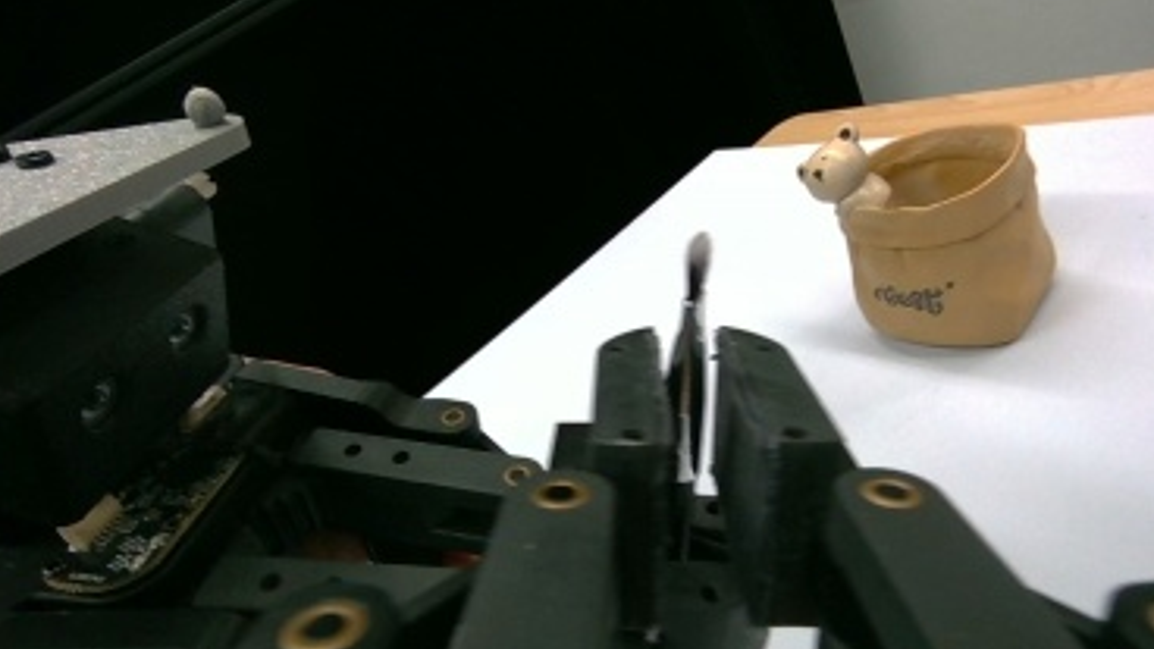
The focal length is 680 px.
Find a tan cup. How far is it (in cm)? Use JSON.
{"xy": [951, 249], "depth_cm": 26.9}
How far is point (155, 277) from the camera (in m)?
0.12
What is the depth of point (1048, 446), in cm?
24.4
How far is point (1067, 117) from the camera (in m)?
0.44
